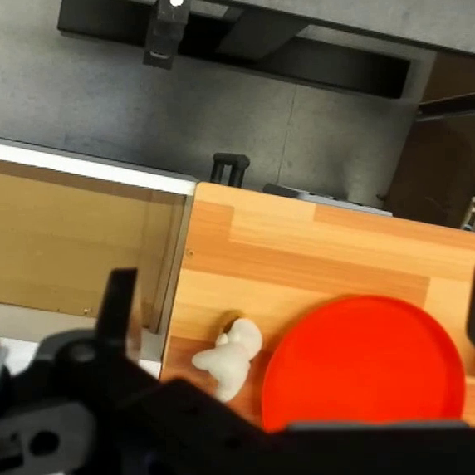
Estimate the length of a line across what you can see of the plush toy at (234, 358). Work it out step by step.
True size ≈ 5.6 cm
Endpoints: (212, 378), (261, 334)
Size in the image = √((261 - 212)² + (378 - 334)²) = 66 px
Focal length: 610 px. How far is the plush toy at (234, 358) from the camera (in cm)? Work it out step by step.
Depth = focal length · true size / size in the image = 610 · 5.6 / 66 = 51.8 cm
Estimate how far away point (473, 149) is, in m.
0.891
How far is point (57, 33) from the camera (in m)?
1.083
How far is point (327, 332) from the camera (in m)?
0.545
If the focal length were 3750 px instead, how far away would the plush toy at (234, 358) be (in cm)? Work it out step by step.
Depth = focal length · true size / size in the image = 3750 · 5.6 / 66 = 318.2 cm
